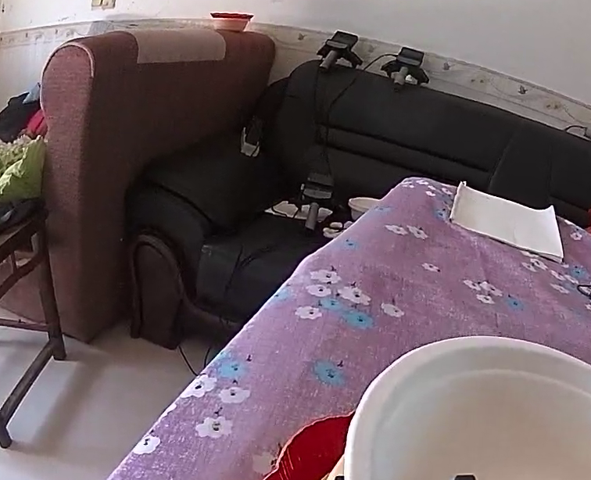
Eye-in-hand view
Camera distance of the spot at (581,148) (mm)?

The depth is 1451 mm.

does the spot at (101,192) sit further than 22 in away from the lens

yes

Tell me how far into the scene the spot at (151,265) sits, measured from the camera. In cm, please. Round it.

142 cm from the camera.

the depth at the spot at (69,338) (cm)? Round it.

The depth is 147 cm.

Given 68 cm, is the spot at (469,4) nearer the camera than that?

no

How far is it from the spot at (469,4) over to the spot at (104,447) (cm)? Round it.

They're about 188 cm apart.

